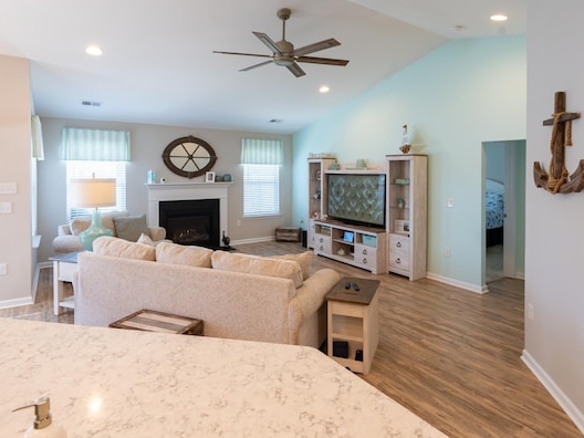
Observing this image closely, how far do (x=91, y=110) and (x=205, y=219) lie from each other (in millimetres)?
2890

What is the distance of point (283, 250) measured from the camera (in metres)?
7.73

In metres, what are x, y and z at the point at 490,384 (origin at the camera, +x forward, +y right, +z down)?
(2.81, 1.40, 1.17)

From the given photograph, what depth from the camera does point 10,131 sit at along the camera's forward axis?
4145mm

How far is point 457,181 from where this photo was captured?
17.3ft

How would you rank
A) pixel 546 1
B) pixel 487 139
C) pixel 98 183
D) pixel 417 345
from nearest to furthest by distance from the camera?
pixel 546 1, pixel 417 345, pixel 98 183, pixel 487 139

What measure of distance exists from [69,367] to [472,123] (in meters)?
5.18

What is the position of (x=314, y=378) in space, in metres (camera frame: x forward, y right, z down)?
(1.02, 0.06, 0.42)

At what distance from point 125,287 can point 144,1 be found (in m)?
2.61

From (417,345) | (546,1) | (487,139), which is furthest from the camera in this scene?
(487,139)

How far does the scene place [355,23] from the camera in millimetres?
4464

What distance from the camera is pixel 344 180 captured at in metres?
6.80

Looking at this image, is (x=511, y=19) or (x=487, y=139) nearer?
(x=511, y=19)

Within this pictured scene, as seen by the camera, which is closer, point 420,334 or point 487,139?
point 420,334

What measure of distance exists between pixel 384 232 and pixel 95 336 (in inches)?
201

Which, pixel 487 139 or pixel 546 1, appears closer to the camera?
pixel 546 1

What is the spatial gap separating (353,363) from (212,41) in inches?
147

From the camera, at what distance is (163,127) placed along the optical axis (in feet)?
23.8

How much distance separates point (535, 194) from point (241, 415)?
2995 millimetres

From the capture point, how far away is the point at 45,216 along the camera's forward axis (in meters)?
6.20

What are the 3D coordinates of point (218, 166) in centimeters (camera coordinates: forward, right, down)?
(799, -153, -109)

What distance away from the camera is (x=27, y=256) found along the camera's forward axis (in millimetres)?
4344

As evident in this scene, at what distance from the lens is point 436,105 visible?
5473mm
